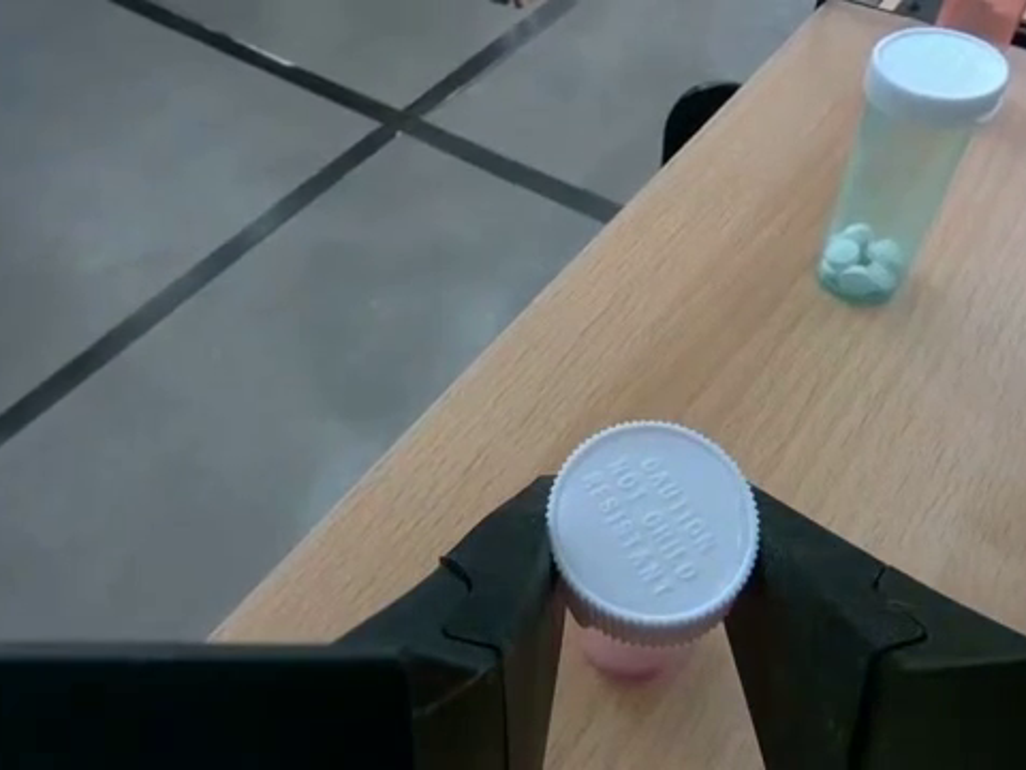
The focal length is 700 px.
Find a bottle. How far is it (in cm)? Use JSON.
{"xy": [653, 516], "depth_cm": 8.5}
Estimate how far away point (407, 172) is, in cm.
175.9
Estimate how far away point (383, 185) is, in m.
1.736
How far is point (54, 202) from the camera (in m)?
1.769
